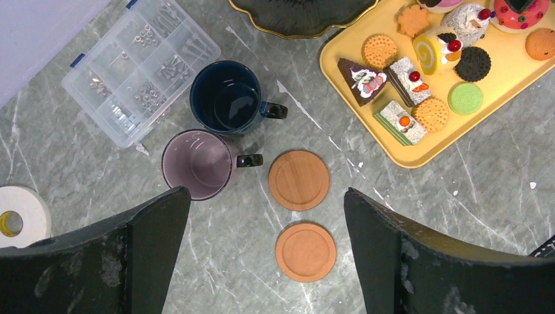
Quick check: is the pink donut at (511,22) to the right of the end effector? Yep.
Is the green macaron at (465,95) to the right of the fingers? Yep.
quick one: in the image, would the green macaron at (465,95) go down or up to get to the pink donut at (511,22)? Up.
